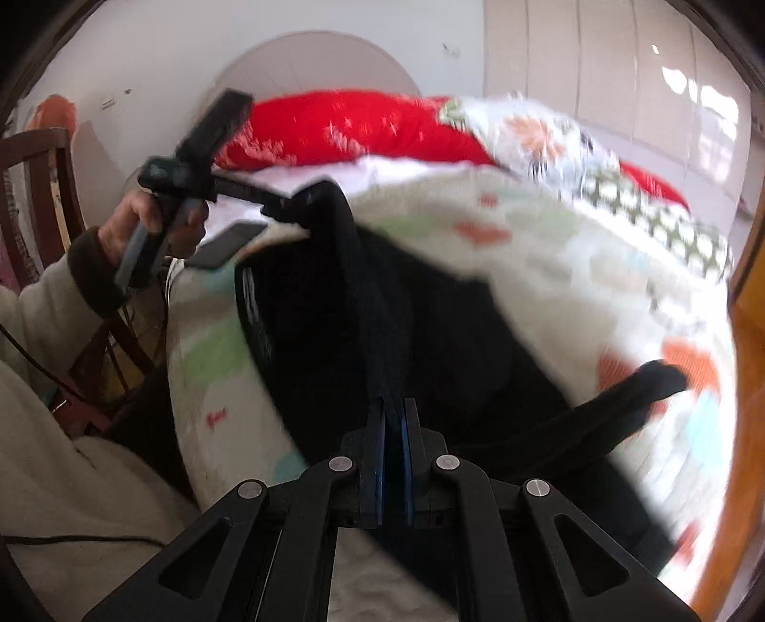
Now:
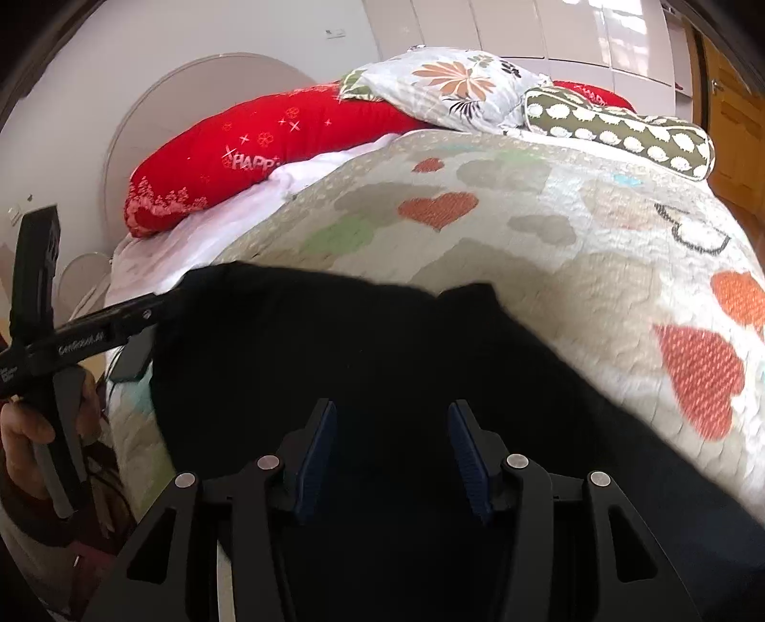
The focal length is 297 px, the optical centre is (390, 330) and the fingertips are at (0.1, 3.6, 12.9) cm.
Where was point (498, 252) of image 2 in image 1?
[511, 273]
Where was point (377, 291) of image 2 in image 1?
[422, 267]
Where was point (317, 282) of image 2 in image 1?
[388, 246]
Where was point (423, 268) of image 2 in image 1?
[458, 268]
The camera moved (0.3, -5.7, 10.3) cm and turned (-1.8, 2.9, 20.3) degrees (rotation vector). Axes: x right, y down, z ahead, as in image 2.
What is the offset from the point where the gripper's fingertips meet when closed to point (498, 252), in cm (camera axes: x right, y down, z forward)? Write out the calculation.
Match in image 1: (511, 273)
Lens distortion: small
Corrected for the turn = (511, 273) rotated by (1.8, -2.9, -20.3) degrees = (467, 229)
Parallax in x = 467 - 498 = -31 px
Pixels from centre = 467 - 390 = 77 px
Depth = (focal length * move right - pixels from centre * move ahead) / parallax = (297 * 0.3 - 77 * 10.3) / (-31) = (89.1 - 793.1) / (-31) = -704 / (-31) = 22.7 cm
Right of the camera ≈ 8.9 cm
Down from the camera ≈ -6.4 cm
Offset = (right, down, depth) - fingertips = (8.9, -6.4, 22.7) - (0.1, 3.6, 12.9) = (8.8, -10.0, 9.8) cm
Would the fingertips close on that exact spot? no
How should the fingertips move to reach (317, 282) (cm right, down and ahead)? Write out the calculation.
Match in image 1: (388, 246)
Lens distortion: too large to triangulate
Depth by eye ≈ 21.0 cm
Right of the camera ≈ -5.3 cm
Down from the camera ≈ -3.5 cm
Offset = (right, down, depth) - fingertips = (-5.3, -3.5, 21.0) - (0.1, 3.6, 12.9) = (-5.4, -7.1, 8.1) cm
Would the fingertips close on that exact spot? no
